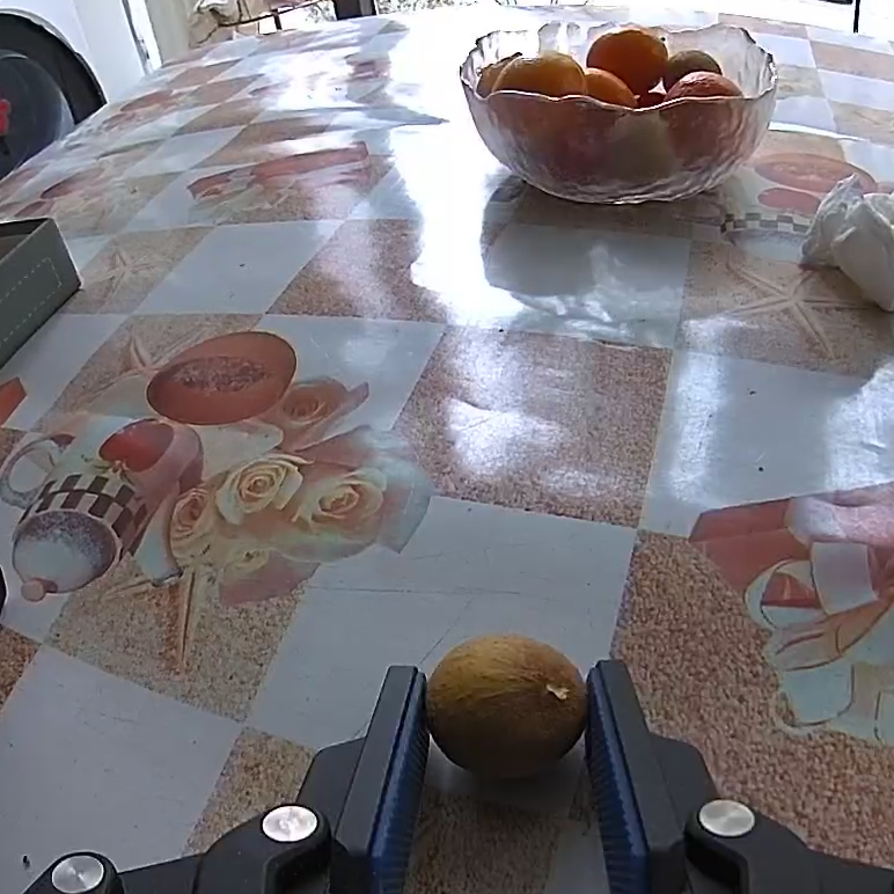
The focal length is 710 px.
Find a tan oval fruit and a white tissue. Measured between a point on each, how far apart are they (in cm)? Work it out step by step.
Tan oval fruit: pixel (504, 693), depth ≈ 10.6 cm
White tissue: pixel (882, 239), depth ≈ 16.9 cm
Gap in the image plane ≈ 14.9 cm
Depth gap = 16.9 - 10.6 = 6.3 cm
Distance = √(gap in the image plane² + depth gap²) = √(14.9² + 6.3²) = 16.2 cm
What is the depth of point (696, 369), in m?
0.183
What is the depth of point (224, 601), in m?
0.151
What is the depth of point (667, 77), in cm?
25.3
